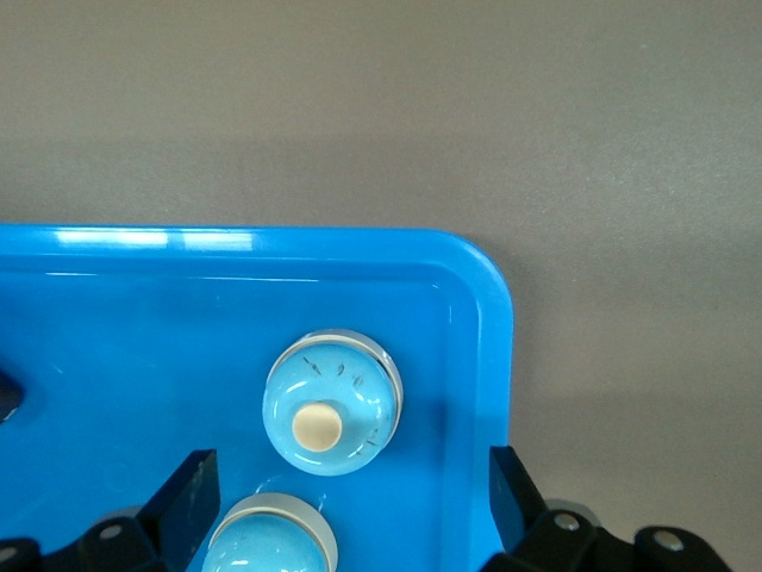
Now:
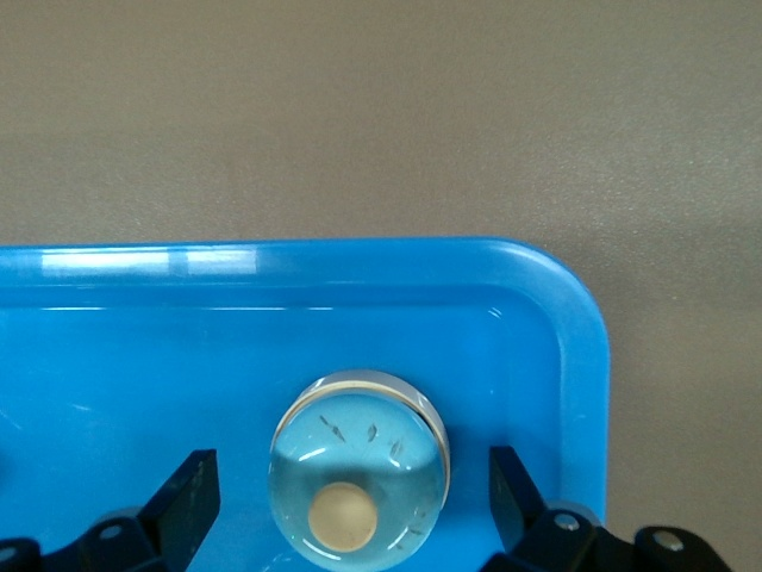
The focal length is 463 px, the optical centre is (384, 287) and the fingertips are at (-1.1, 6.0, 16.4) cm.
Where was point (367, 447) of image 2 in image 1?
[336, 379]
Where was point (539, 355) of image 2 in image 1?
[467, 321]
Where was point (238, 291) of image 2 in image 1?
[243, 264]
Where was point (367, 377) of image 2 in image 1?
[341, 333]
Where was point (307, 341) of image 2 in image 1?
[297, 305]
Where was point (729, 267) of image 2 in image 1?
[614, 258]
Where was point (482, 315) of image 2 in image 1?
[428, 289]
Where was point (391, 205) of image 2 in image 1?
[363, 203]
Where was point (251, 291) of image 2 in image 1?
[254, 265]
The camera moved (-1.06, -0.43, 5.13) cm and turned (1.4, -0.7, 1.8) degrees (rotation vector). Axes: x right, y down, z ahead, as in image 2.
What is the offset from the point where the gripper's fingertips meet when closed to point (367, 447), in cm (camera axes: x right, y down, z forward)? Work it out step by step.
Same point in image 1: (336, 379)
Lens distortion: small
With the camera's turn undone = (336, 379) rotated by (-1.4, 0.7, -1.8) degrees = (345, 392)
Shift in y = 392 - 447 = -55 px
Pixels from centre = 392 - 287 = 105 px
Depth = (focal length * move down - pixels from centre * move ahead) / shift = (463 * (-0.43) - 105 * 5.13) / (-55) = (-199.09 - 538.65) / (-55) = -737.74 / (-55) = 13.4 cm
Right of the camera = (x - centre x) * depth / focal length = (367 - 384) * 13.4 / 463 = -0.5 cm
Down from the camera = (y - centre y) * depth / focal length = (447 - 287) * 13.4 / 463 = 4.6 cm
From the fingertips = (right, down, depth) - fingertips = (-0.5, 4.6, 13.4) - (-1.1, 6.0, 16.4) = (0.6, -1.4, -3.0) cm
Is that point where the fingertips would close? maybe
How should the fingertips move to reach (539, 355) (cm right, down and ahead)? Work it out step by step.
Same point in image 1: (467, 321)
Lens distortion: small
With the camera's turn undone = (467, 321) rotated by (-1.4, 0.7, -1.8) degrees = (474, 330)
Shift in x = 474 - 539 = -65 px
Pixels from centre = 474 - 384 = 90 px
Depth = (focal length * move right - pixels from centre * move ahead) / shift = (463 * (-1.06) - 90 * 5.13) / (-65) = (-490.78 - 461.7) / (-65) = -952.48 / (-65) = 14.7 cm
Right of the camera = (x - centre x) * depth / focal length = (539 - 384) * 14.7 / 463 = 4.9 cm
Down from the camera = (y - centre y) * depth / focal length = (355 - 287) * 14.7 / 463 = 2.2 cm
From the fingertips = (right, down, depth) - fingertips = (4.9, 2.2, 14.7) - (-1.1, 6.0, 16.4) = (6.0, -3.8, -1.7) cm
Is that point where the fingertips would close? no
